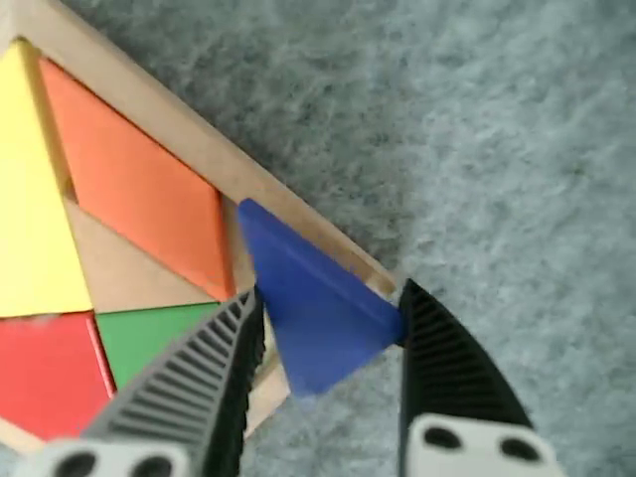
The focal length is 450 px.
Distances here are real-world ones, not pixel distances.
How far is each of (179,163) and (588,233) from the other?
13.2 centimetres

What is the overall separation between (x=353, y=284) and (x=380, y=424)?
0.262 feet

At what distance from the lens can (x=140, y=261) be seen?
0.13 metres

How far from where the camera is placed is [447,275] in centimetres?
15.6

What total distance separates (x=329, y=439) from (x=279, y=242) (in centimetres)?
9.5

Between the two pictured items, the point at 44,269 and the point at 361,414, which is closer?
the point at 44,269

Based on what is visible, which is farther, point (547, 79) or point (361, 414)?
point (361, 414)

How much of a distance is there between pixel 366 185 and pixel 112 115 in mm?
75

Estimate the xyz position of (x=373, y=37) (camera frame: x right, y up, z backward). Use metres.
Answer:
(0.016, 0.058, -0.128)

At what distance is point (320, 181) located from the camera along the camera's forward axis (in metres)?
0.14

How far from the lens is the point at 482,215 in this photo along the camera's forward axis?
148 millimetres

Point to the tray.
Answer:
(149, 111)

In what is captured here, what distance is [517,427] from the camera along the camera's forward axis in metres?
0.08

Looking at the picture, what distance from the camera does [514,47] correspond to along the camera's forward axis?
0.426 ft

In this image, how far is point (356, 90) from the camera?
0.438 ft

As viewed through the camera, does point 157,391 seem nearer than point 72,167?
Yes

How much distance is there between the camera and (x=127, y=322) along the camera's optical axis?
14.0 cm

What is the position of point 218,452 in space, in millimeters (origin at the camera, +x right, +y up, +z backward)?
(-17, -37, -80)

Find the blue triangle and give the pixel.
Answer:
[298, 288]
